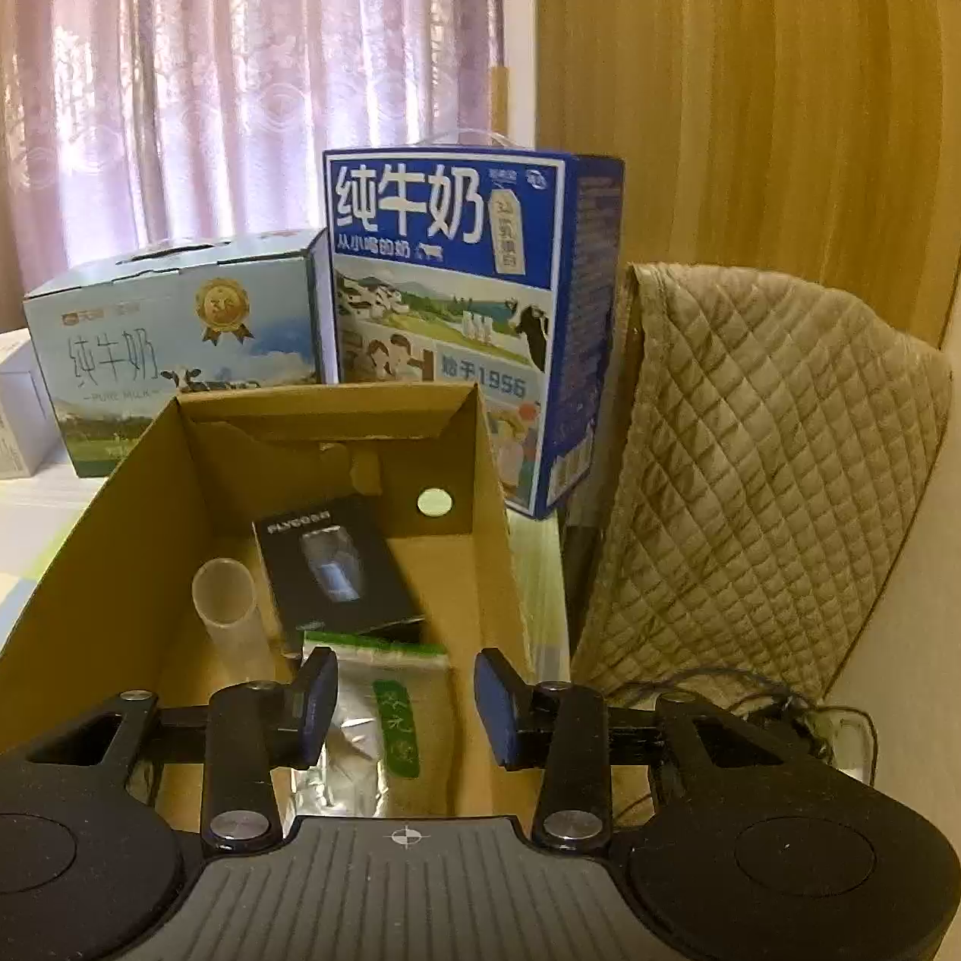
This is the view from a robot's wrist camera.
The distance from the cardboard box at (476,262) to the black box at (329,563) is 0.228 meters.
The black box at (329,563) is roughly 0.078 meters across.
The range from the camera to the cardboard box at (476,262) is 0.362 meters.
